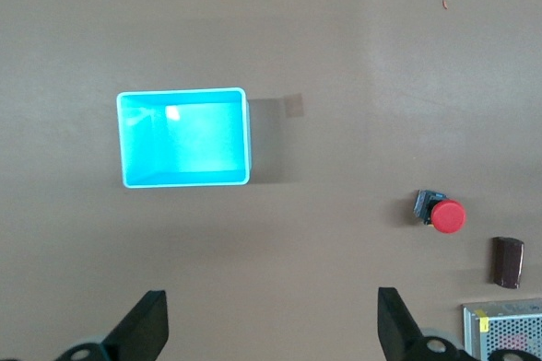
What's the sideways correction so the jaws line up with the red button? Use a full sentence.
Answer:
Centering the tool tip on the red button calls for a sideways translation of 17.8 centimeters right.
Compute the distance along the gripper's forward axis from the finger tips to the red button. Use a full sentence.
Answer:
The red button lies ahead of the gripper tips, along the gripper axis, by 23.1 centimeters.
